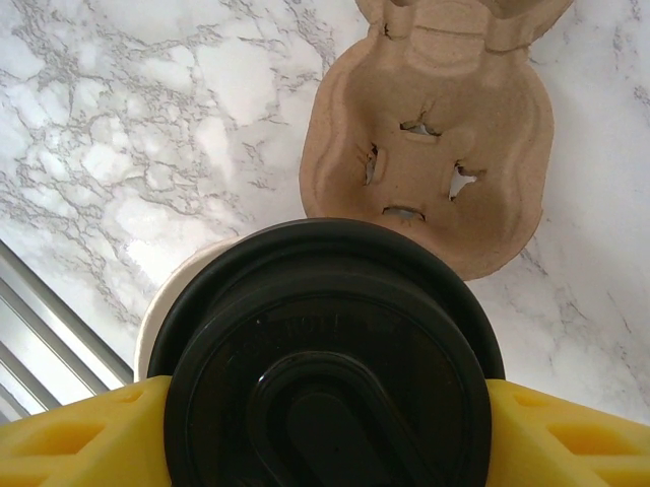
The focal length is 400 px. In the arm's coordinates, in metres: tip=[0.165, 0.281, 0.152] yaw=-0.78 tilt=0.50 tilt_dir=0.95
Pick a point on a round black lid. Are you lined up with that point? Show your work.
Round black lid: at (325, 374)
Spot straight below the gripper: (327, 400)
Offset right in the picture ≈ 0.001 m
Offset up in the picture ≈ 0.010 m
Picture right, in the arm's axes = (cos(yaw), sin(yaw)) = (cos(-0.78), sin(-0.78)) = (0.711, -0.703)
Picture up, in the arm's axes = (-sin(yaw), cos(yaw)) = (0.703, 0.711)
Move = offset right · picture right + offset up · picture up = 0.001 · (0.711, -0.703) + 0.010 · (0.703, 0.711) = (0.008, 0.006) m
Target = tip + move = (0.165, 0.281) + (0.008, 0.006) = (0.173, 0.287) m
Length of the move = √(0.008² + 0.006²) = 0.010 m
Lined up (within 0.02 m)? 0.010 < 0.02, so yes
